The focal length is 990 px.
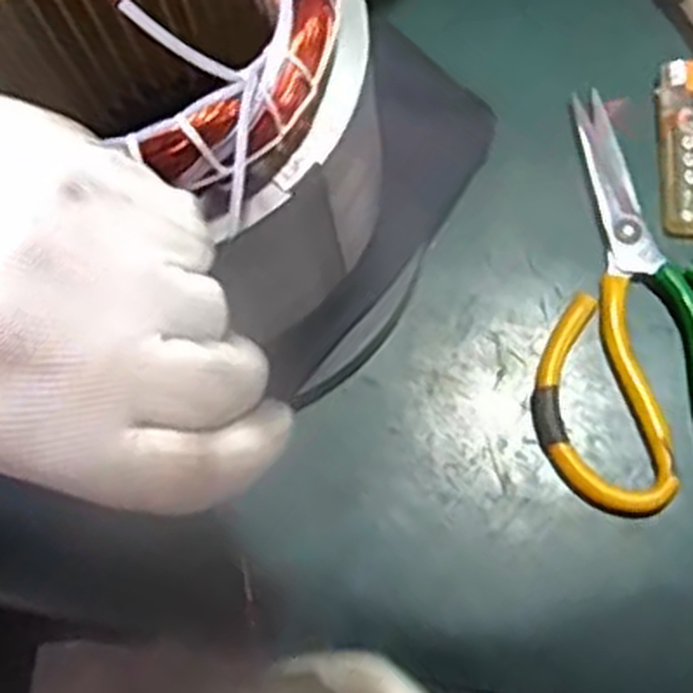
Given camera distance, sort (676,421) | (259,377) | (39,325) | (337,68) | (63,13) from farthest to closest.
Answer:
(676,421), (63,13), (337,68), (259,377), (39,325)

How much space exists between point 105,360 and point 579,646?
0.246m

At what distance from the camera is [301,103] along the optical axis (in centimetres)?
29.4

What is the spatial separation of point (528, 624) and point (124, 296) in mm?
237

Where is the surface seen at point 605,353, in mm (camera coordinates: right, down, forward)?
(112, 3, 423)

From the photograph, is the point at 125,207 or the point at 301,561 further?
the point at 301,561

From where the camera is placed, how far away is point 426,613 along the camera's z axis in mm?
402

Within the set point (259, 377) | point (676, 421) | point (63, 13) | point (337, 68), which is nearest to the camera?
point (259, 377)

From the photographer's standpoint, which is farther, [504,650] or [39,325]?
[504,650]

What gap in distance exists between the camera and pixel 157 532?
42.0cm

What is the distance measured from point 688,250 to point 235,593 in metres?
0.246

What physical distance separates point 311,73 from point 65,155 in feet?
0.276

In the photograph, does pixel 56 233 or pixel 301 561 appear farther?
pixel 301 561

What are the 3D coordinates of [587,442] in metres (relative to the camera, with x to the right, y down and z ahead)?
(0.102, 0.040, 0.415)

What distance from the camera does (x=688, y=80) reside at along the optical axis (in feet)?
1.474

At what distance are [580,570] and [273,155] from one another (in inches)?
8.47

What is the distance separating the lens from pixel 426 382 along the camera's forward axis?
43.3cm

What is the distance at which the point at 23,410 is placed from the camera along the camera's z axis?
230mm

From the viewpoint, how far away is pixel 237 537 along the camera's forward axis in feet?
1.376

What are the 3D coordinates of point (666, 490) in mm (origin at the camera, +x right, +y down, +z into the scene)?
(129, 58, 398)

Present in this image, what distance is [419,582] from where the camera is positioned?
40.6cm

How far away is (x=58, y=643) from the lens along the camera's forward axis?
622mm

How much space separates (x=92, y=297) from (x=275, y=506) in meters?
0.207
